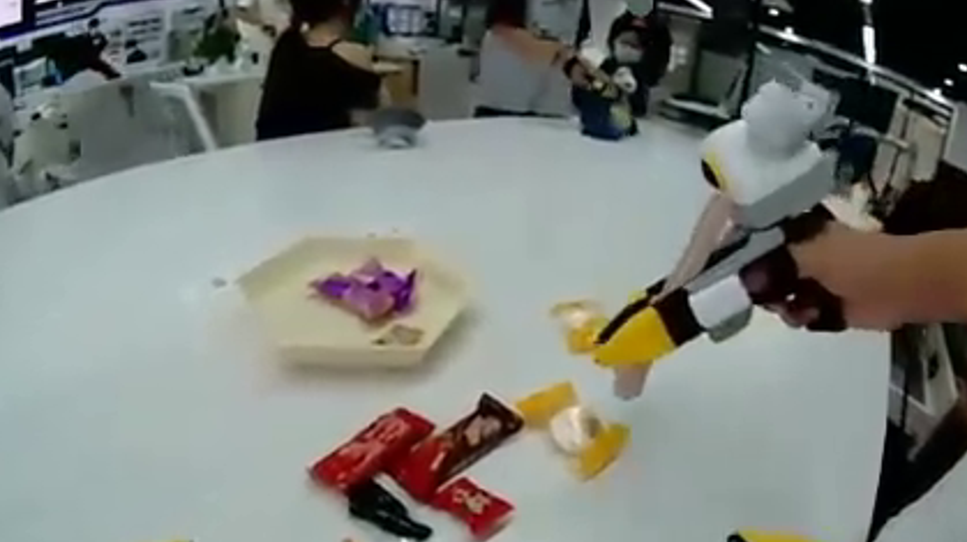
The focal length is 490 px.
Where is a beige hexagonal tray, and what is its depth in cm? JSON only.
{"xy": [282, 310], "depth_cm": 42.5}
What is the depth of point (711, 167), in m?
0.256
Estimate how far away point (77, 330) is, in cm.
37.1
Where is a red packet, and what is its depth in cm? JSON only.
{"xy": [388, 437], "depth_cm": 30.4}
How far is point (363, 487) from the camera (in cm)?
27.5
